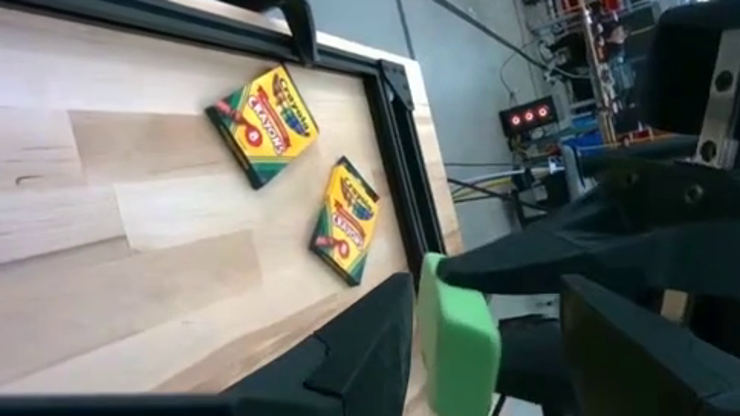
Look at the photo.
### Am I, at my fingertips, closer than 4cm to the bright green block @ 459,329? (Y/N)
Y.

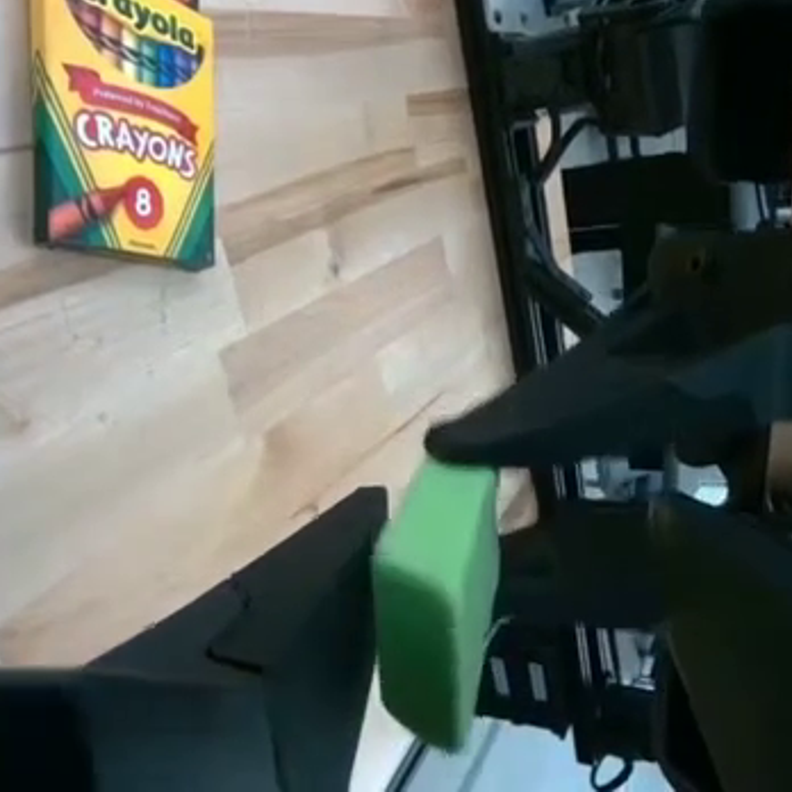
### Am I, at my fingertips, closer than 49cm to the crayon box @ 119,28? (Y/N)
Y.

